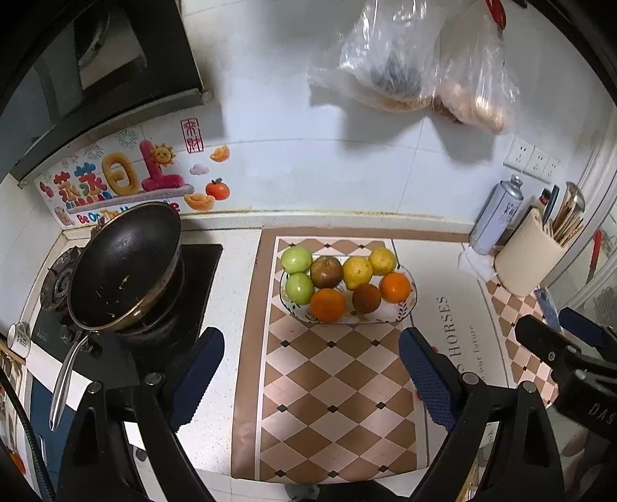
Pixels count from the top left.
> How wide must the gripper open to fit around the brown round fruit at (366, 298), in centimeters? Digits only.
5.3
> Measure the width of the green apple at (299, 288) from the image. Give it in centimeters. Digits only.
5.4
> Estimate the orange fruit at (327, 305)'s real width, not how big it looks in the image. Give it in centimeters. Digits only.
6.3
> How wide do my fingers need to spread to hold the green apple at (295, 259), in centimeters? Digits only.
6.0
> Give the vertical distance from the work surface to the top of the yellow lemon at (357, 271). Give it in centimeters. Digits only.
6.8
